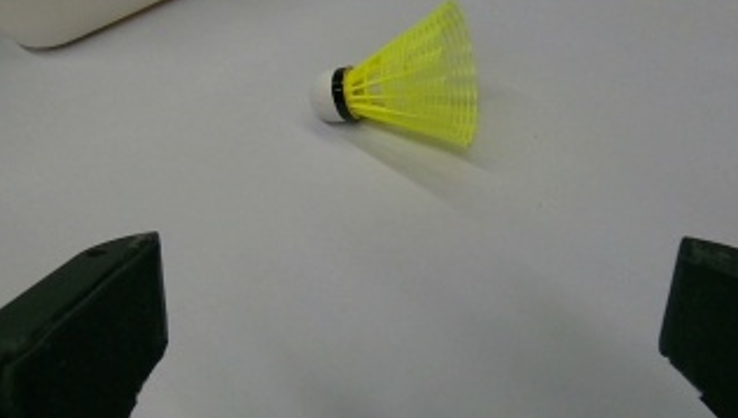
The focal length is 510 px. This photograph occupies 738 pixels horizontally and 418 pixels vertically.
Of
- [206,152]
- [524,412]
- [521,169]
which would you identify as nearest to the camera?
[524,412]

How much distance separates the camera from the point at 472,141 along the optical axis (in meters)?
0.246

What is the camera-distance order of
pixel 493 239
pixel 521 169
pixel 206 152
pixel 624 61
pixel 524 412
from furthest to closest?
pixel 624 61 > pixel 206 152 > pixel 521 169 > pixel 493 239 > pixel 524 412

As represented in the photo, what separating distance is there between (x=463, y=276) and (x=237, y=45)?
223mm

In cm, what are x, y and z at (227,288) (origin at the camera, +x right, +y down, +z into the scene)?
(-5.6, 3.2, 20.1)

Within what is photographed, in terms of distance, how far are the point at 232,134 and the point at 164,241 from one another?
72mm

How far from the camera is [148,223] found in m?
0.229

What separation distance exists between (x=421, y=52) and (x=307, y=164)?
75mm

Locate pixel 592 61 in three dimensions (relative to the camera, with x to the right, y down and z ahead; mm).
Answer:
(125, -83, 286)

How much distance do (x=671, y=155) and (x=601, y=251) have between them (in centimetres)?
7.0

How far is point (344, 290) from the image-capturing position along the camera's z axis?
19.5cm

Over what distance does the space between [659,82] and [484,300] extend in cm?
16.9

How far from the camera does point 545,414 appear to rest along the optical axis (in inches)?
6.22

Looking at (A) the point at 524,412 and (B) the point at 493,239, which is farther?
(B) the point at 493,239

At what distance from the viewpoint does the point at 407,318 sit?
0.605 feet

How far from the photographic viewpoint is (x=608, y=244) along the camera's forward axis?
0.199 meters

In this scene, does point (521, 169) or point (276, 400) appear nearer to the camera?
point (276, 400)

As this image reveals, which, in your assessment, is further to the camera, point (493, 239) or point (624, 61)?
point (624, 61)

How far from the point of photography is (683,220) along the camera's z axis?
0.203 meters

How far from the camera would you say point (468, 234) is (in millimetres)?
208

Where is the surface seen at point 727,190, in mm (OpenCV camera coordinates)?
(150, -8, 213)

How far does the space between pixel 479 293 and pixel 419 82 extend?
0.302 ft

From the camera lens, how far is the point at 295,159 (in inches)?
9.75
